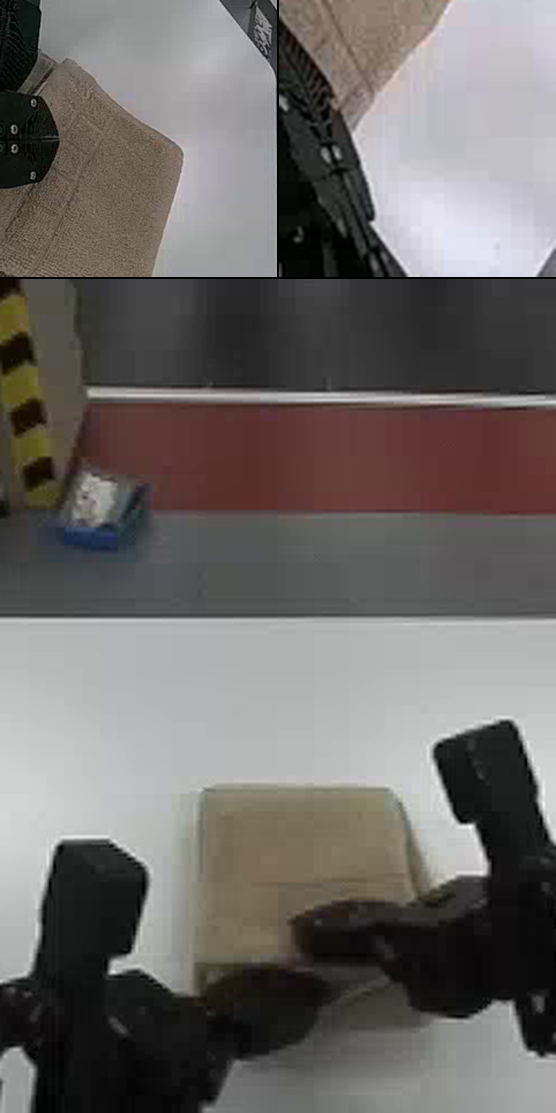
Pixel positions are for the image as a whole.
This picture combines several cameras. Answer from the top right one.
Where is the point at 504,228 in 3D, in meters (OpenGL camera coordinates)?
(0.088, -0.092, -0.638)

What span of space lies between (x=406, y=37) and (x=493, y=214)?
321 mm

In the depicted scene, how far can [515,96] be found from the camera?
1.767ft

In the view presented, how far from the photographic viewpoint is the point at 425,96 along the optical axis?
41.5cm

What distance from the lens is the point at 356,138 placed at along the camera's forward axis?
36.7 cm

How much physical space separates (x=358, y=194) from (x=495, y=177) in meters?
0.369

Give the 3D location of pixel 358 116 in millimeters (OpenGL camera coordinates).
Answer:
(-29, 11, -292)

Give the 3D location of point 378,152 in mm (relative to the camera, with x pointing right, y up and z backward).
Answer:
(-26, -9, -392)

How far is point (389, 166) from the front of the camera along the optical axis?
0.410 meters

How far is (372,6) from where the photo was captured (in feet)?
0.952

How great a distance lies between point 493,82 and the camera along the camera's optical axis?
0.493 metres

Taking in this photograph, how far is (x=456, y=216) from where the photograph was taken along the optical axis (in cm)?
53.2

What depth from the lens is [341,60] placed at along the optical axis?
0.278 metres

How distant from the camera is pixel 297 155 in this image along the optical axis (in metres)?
0.181
